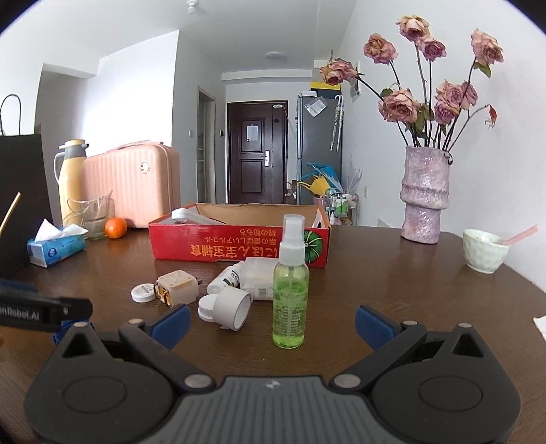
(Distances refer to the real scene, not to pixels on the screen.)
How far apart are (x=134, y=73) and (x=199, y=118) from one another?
1314 mm

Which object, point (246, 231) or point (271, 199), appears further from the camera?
point (271, 199)

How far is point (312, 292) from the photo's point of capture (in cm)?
34.6

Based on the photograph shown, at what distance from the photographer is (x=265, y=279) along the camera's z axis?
31.1cm

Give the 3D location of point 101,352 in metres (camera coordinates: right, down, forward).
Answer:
(-0.052, 0.032, 0.059)

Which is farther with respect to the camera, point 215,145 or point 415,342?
point 215,145

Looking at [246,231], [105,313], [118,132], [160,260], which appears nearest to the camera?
[105,313]

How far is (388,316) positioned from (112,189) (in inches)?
28.28

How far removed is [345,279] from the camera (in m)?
0.385

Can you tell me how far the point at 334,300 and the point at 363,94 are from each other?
205.7 cm

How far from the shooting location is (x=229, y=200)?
4.955 meters

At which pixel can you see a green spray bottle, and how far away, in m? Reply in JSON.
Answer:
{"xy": [290, 290], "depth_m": 0.215}

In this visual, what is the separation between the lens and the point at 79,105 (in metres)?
2.416

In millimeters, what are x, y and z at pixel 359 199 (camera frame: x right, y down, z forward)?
(728, -400, 2047)

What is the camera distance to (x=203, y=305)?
28.0 cm

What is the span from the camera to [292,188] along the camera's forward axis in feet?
13.890

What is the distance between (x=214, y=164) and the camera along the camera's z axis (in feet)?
13.305

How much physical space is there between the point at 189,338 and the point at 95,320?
0.444 ft
